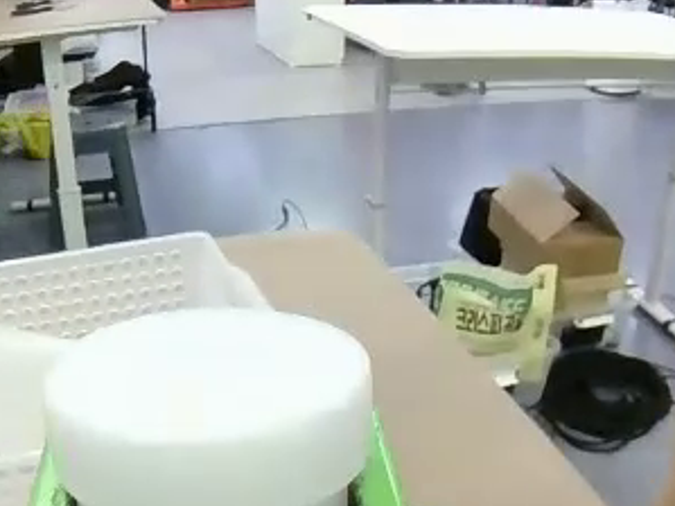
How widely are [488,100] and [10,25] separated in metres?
3.301

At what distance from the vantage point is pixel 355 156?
12.245 ft

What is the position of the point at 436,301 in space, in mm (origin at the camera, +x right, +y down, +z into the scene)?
(231, 110, 1882)

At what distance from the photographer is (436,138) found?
158.28 inches

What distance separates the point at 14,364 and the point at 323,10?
1667 mm

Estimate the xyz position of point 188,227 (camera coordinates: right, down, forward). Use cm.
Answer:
(-54.3, -9.7, 296.8)

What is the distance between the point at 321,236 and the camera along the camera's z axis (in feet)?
2.409

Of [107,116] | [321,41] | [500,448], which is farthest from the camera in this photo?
[321,41]

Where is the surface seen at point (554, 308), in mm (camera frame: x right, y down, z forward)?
(553, 135, 2033)

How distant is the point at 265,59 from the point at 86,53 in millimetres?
1517

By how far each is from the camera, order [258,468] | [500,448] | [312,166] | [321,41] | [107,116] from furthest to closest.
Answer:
[321,41] → [312,166] → [107,116] → [500,448] → [258,468]

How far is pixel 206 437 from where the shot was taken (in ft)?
0.367

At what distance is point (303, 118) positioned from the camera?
426.2cm

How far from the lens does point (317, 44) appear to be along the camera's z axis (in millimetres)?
5302

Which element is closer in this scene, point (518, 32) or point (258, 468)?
point (258, 468)

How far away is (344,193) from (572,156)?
49.34 inches

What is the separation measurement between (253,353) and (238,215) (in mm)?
2957

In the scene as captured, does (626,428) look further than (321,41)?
No

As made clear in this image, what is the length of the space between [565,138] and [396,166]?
108.1 cm

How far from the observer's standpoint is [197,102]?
4.457 meters

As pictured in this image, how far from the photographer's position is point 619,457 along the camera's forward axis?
1810 millimetres

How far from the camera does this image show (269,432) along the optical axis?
115 millimetres

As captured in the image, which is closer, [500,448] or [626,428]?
[500,448]
